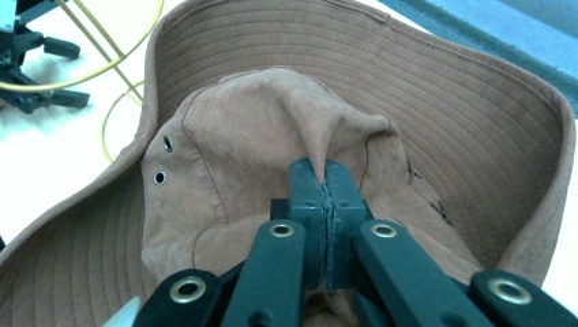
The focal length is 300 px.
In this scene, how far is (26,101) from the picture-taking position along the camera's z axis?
34.5 centimetres

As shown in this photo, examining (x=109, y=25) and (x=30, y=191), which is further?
(x=109, y=25)

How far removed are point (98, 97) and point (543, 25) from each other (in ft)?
5.36

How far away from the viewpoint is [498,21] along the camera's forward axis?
49.05 inches

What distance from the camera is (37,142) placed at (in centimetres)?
38.2

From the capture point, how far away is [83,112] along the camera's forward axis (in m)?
0.40

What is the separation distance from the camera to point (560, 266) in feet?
0.99

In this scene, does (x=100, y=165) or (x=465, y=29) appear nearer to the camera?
(x=100, y=165)

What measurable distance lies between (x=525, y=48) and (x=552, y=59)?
4.03 inches

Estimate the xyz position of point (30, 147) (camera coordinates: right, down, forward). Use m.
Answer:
(-0.331, -0.021, 0.378)

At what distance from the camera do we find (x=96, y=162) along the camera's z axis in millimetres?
368

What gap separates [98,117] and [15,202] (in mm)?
136

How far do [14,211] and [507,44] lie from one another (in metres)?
1.58

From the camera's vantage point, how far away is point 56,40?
408 millimetres

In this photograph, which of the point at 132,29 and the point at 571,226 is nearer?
the point at 571,226

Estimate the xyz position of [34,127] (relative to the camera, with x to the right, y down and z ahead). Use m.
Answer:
(-0.338, -0.049, 0.392)

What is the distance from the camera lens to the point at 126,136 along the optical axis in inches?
14.99
